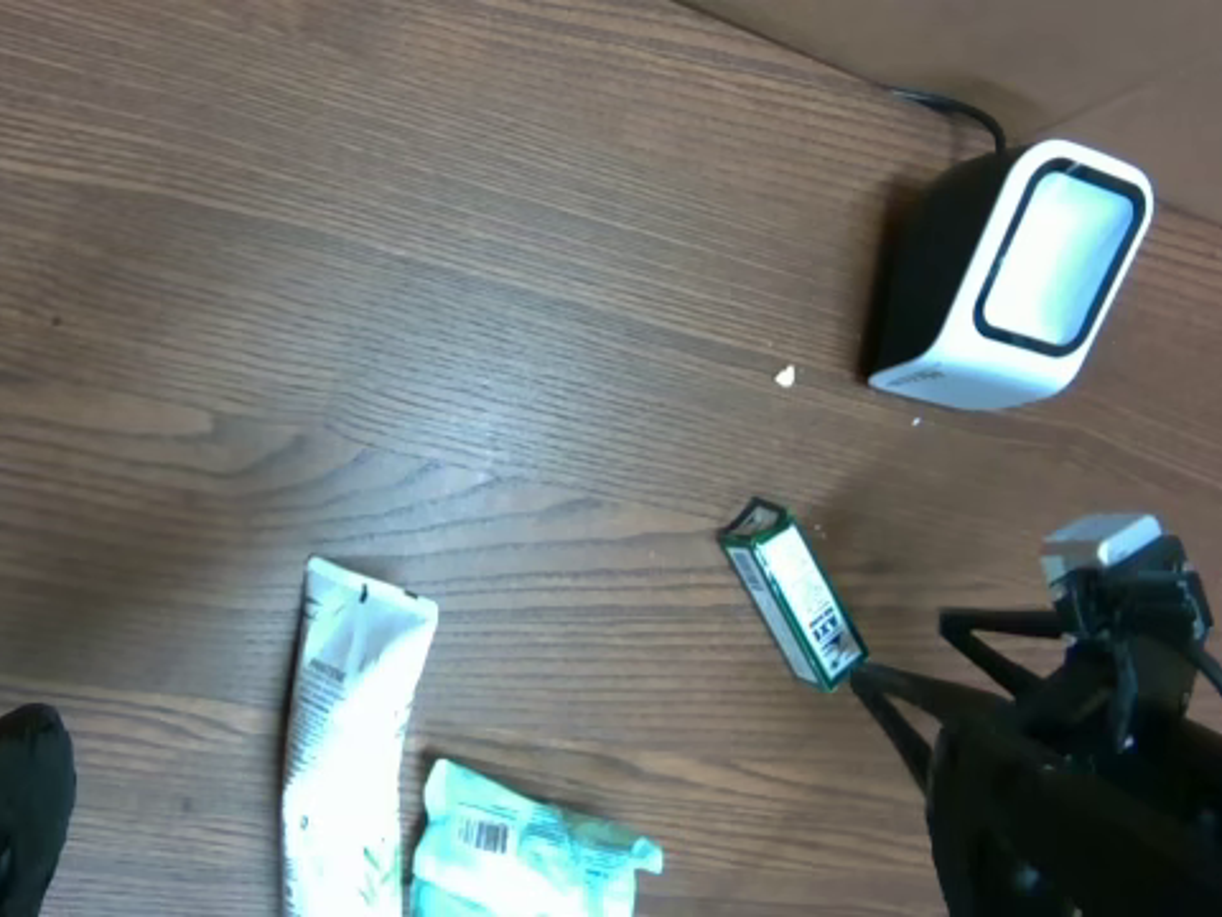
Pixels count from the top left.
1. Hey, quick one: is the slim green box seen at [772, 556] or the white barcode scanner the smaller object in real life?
The slim green box
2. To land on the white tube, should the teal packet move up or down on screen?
Up
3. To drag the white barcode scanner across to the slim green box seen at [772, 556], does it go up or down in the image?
Down
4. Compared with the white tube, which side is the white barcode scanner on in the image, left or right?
Right
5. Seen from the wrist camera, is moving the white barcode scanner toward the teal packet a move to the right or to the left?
Left
